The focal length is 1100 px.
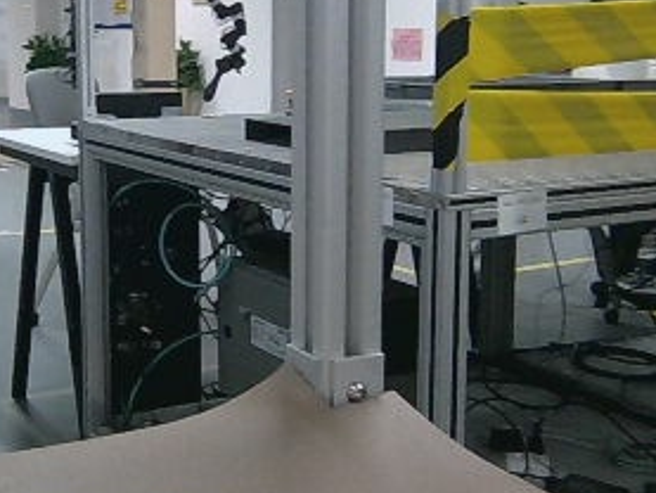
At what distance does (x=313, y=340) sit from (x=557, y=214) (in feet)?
3.243

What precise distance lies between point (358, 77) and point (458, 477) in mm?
168

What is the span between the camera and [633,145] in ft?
4.995

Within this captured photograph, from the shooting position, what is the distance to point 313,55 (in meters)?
0.468

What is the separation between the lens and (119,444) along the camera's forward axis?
1.469 feet

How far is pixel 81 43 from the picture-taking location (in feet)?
7.556

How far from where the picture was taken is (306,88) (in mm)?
473

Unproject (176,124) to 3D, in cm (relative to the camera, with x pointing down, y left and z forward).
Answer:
(-24.2, 30.0, 216.0)

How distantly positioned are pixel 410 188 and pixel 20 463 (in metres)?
0.990

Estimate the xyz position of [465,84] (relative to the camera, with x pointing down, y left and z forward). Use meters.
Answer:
(-0.192, -0.161, 1.321)

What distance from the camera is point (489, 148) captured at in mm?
1374

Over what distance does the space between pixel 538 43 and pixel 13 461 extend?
1097 mm

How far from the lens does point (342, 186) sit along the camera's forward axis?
47.2cm

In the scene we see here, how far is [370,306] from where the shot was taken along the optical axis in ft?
1.602

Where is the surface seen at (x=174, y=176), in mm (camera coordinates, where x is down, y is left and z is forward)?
(-120, 265, 1879)

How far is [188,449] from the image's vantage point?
0.445 m
